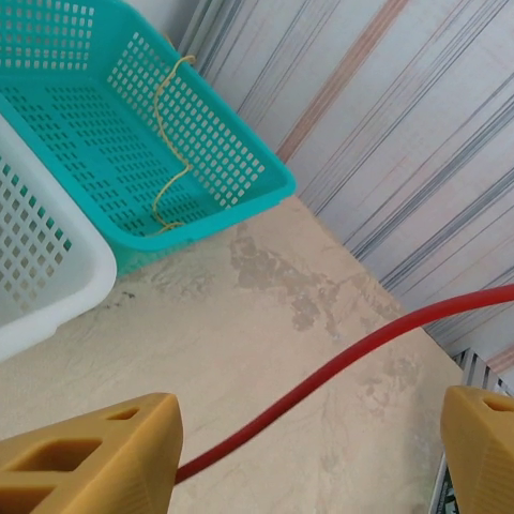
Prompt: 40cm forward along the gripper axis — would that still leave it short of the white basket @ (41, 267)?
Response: no

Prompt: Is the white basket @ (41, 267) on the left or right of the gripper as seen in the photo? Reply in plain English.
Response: Relative to the gripper, the white basket @ (41, 267) is on the left.

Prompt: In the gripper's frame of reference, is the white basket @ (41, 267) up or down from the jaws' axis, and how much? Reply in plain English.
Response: The gripper's vertical error to the white basket @ (41, 267), expressed in its own frame, is 6.7cm down.

